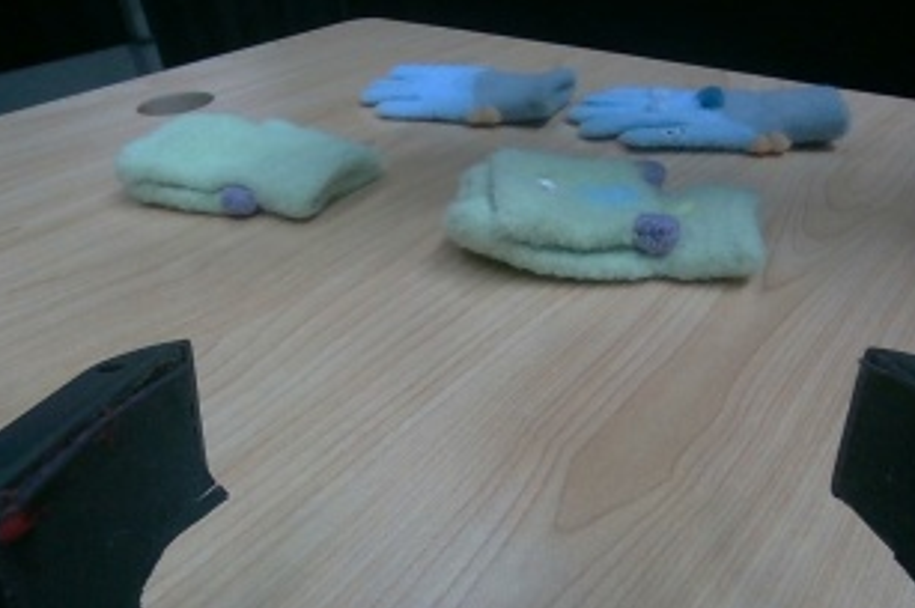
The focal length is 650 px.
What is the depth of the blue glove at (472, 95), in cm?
40.3
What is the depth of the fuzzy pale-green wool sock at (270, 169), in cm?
30.1
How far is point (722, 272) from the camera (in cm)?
22.8
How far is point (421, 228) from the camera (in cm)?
27.4
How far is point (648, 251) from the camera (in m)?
0.230
